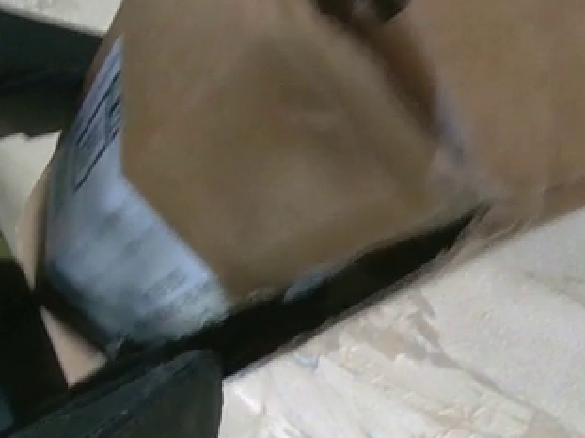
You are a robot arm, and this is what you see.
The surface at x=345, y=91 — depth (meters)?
0.095 m
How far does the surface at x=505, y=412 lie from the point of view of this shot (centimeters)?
25.4 cm
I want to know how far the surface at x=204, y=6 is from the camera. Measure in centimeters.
12.0 cm
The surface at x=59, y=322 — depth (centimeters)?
22.7 cm
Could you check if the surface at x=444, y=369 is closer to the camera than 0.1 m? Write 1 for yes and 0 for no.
0
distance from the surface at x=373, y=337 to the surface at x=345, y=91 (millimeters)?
207 mm
